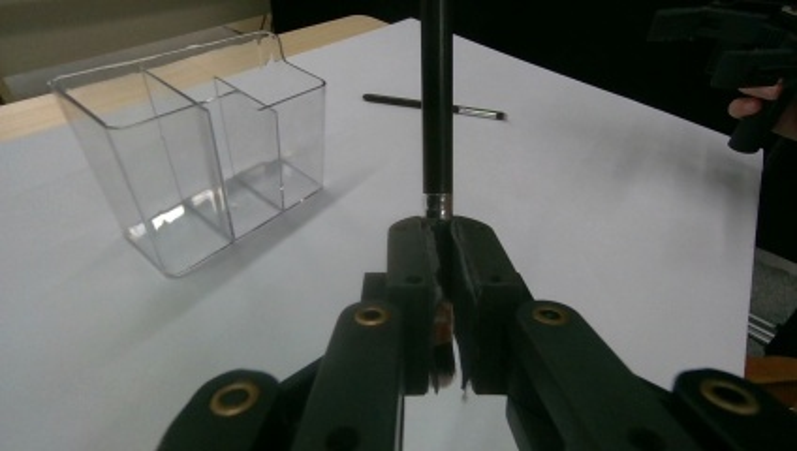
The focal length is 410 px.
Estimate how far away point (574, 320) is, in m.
0.070
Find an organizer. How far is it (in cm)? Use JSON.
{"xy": [194, 117], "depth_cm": 19.2}
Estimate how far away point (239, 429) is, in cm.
5.2
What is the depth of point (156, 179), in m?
0.195
